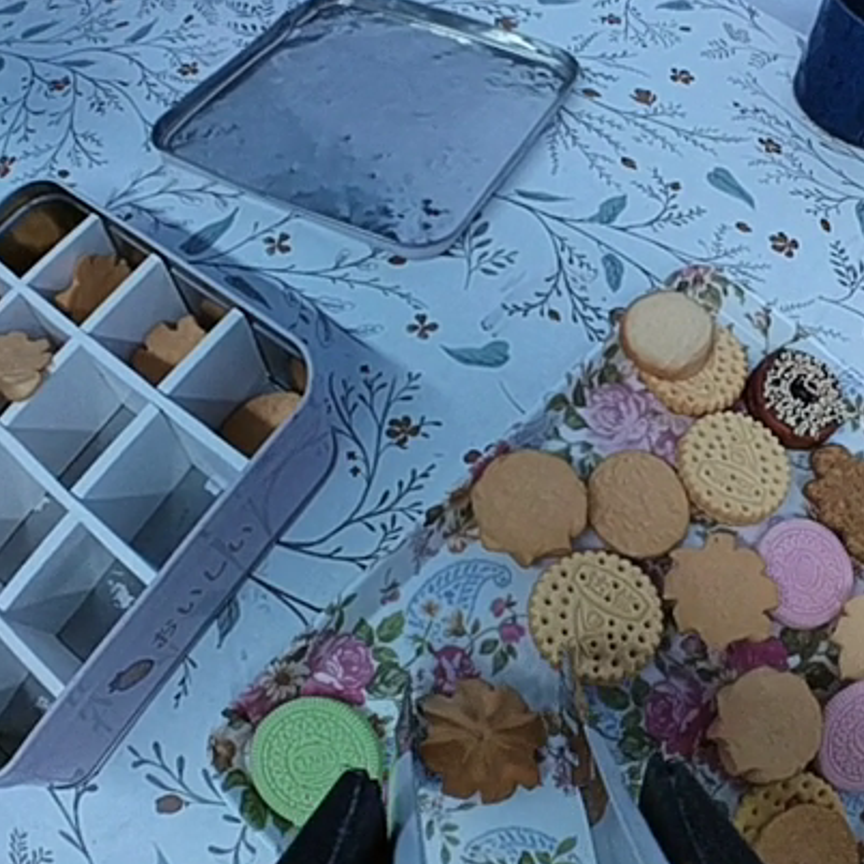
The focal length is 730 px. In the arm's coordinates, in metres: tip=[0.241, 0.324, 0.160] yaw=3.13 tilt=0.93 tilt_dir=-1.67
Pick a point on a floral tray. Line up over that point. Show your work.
Floral tray: at (506, 862)
Spot straight below the gripper: (470, 788)
Error right in the image ≈ 0.011 m
Error up in the image ≈ -0.027 m
Image right, in the arm's axes = (cos(yaw), sin(yaw)) = (cos(3.13), sin(3.13)) = (-1.000, 0.012)
Image up, in the arm's axes = (-sin(yaw), cos(yaw)) = (-0.012, -1.000)
Move = error right × image right + error up × image up = 0.011 × (-1.000, 0.012) + (-0.027) × (-0.012, -1.000) = (-0.011, 0.027) m
Goal = tip + move = (0.241, 0.324) + (-0.011, 0.027) = (0.230, 0.351) m
Distance to move = √((-0.011)² + 0.027²) = 0.029 m
Lined up before the move (within 0.02 m)? 0.029 ≥ 0.02, so no
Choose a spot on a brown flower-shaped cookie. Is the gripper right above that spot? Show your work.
Brown flower-shaped cookie: at (482, 742)
Spot straight below the gripper: (470, 788)
Error right in the image ≈ 0.004 m
Error up in the image ≈ 0.015 m
Image right, in the arm's axes = (cos(yaw), sin(yaw)) = (cos(3.13), sin(3.13)) = (-1.000, 0.012)
Image up, in the arm's axes = (-sin(yaw), cos(yaw)) = (-0.012, -1.000)
Move = error right × image right + error up × image up = 0.004 × (-1.000, 0.012) + 0.015 × (-0.012, -1.000) = (-0.004, -0.015) m
Goal = tip + move = (0.241, 0.324) + (-0.004, -0.015) = (0.237, 0.309) m
Distance to move = √((-0.004)² + (-0.015)²) = 0.016 m
Lined up (within 0.02 m)? 0.016 < 0.02, so yes
